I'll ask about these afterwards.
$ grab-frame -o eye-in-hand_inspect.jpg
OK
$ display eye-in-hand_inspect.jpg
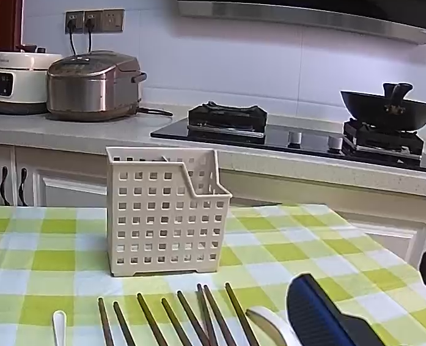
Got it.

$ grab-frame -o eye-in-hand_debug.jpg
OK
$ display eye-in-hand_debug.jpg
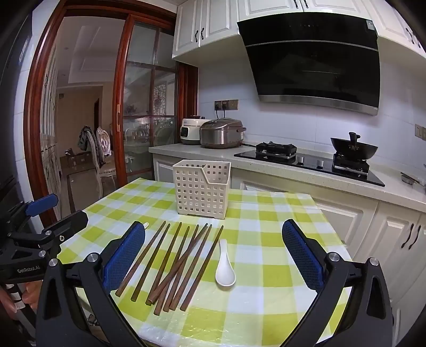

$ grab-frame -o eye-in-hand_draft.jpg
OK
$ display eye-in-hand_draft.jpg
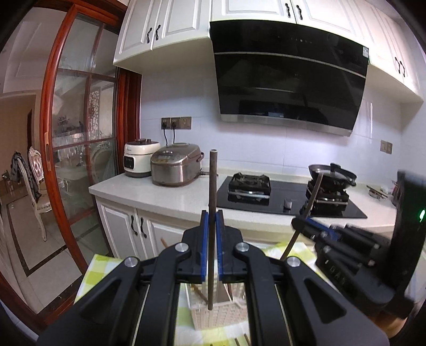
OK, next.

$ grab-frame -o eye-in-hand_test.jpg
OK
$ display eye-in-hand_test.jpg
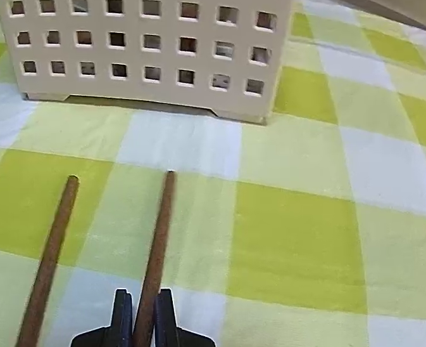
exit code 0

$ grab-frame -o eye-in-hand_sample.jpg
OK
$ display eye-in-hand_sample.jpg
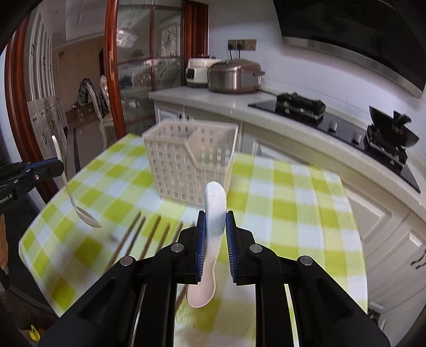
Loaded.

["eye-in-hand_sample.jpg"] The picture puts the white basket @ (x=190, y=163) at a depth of 257 mm.
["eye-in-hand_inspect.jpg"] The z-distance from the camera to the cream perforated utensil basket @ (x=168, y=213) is 437 mm.
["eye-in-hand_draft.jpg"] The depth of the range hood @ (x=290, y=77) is 690 mm.
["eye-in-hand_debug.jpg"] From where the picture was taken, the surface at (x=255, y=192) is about 644 mm away.
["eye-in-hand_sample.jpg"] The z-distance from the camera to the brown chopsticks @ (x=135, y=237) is 260 mm.
